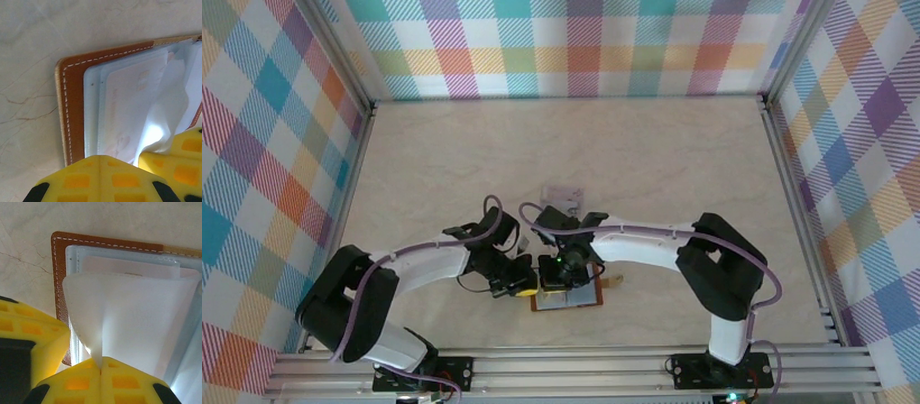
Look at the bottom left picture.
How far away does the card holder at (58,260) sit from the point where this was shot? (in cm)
About 10cm from the camera.
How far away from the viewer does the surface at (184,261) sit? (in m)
The depth is 0.07m.
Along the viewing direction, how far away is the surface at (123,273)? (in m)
The camera is 0.09m from the surface at (123,273).
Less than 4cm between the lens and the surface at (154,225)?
no
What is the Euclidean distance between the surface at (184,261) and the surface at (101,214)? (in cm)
Roughly 5cm in a straight line.
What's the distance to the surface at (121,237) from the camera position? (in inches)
Roughly 3in from the viewpoint.
